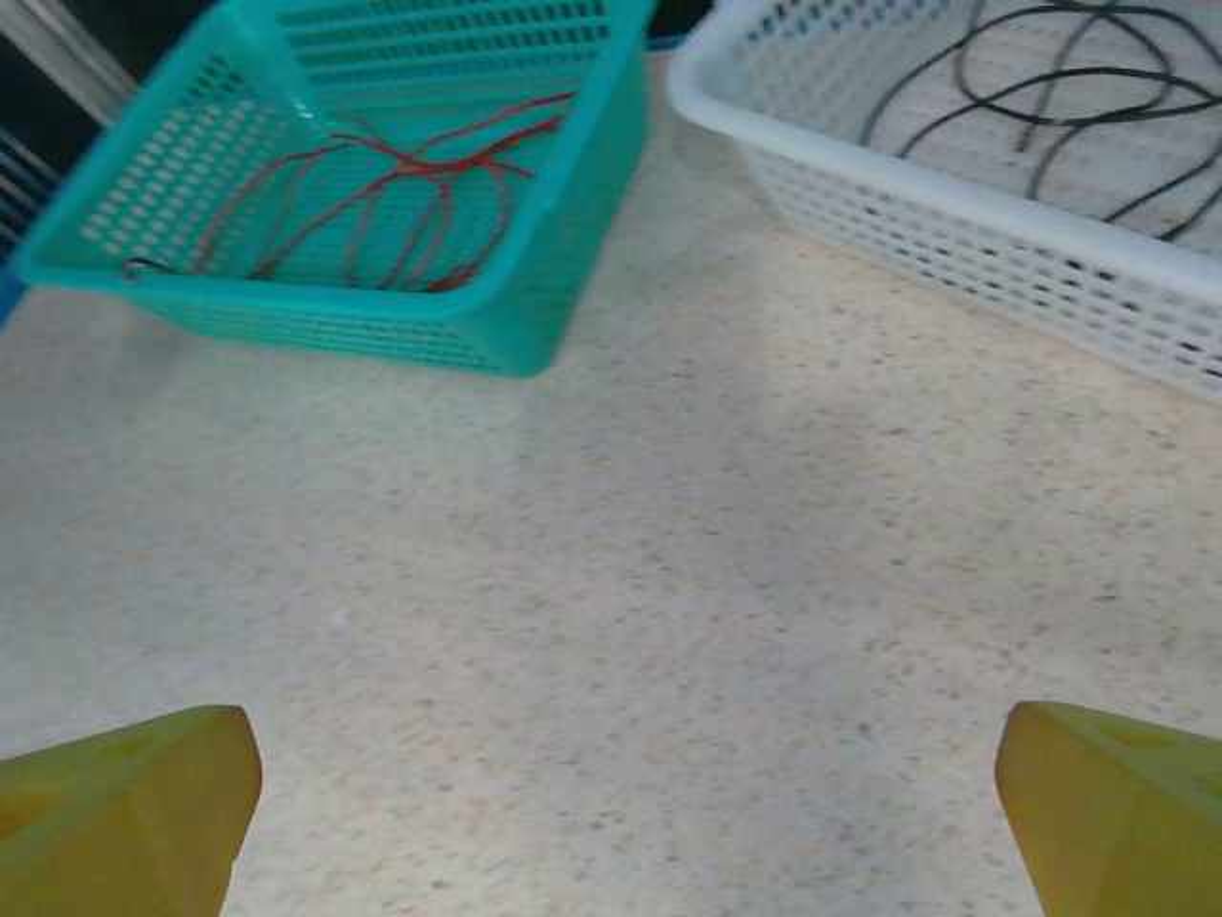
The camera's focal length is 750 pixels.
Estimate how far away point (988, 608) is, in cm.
28.4
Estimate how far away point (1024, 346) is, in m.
0.33
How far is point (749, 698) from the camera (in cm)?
29.7
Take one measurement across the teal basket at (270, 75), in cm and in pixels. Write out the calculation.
Physical size ~ 34.3 cm
Edges: (82, 161), (623, 189)
Size in the image = sqrt((623 - 82)**2 + (189 - 161)**2) = 542 px
